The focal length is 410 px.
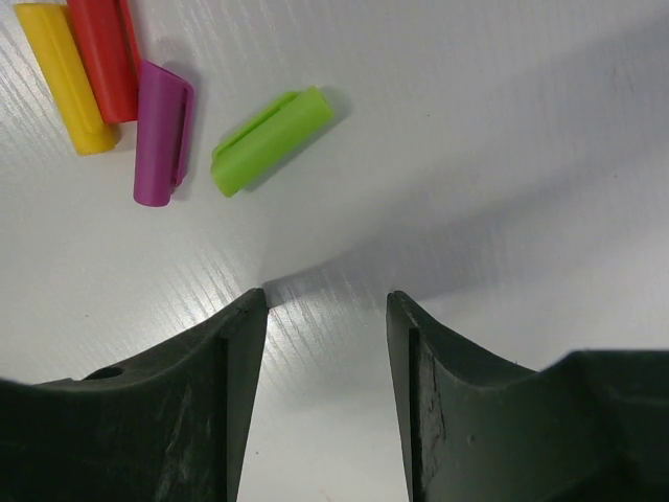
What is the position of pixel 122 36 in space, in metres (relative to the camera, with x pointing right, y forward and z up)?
(-0.062, 0.115, 0.060)

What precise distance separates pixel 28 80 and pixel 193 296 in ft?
0.276

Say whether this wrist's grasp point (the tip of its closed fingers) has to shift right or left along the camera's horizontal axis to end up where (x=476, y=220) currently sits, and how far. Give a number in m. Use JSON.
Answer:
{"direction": "right", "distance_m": 0.049}

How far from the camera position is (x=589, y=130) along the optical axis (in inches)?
5.17

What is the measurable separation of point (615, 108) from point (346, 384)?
0.449 ft

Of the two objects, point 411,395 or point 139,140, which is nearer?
point 411,395

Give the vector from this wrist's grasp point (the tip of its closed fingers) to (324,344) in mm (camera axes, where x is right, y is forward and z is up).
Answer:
(-4, 11, -21)

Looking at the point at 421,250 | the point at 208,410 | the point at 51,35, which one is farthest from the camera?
the point at 421,250

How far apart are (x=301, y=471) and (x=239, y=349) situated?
4.26 inches

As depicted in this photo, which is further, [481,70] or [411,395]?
[481,70]

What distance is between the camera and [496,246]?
0.479 ft

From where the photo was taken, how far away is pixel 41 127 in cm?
12.8

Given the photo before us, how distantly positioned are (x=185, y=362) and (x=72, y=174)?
0.090 metres

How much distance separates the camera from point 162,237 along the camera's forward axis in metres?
0.142

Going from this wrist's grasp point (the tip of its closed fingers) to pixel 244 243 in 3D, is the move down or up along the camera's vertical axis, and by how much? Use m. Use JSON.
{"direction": "up", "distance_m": 0.019}

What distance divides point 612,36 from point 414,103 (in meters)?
0.061

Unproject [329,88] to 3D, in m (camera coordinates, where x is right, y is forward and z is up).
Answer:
(-0.004, 0.125, 0.049)

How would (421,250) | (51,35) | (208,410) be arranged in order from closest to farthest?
(208,410), (51,35), (421,250)

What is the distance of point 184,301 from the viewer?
15.2 cm

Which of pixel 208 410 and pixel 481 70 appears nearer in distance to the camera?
pixel 208 410

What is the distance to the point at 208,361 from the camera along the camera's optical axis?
0.284ft

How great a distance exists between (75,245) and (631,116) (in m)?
0.191

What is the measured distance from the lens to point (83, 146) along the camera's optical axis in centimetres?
12.2

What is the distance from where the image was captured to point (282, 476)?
0.188 m

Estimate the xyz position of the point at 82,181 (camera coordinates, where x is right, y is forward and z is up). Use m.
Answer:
(-0.086, 0.134, 0.022)

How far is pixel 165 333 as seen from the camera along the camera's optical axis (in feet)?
0.516

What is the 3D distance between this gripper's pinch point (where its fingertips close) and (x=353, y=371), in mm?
38
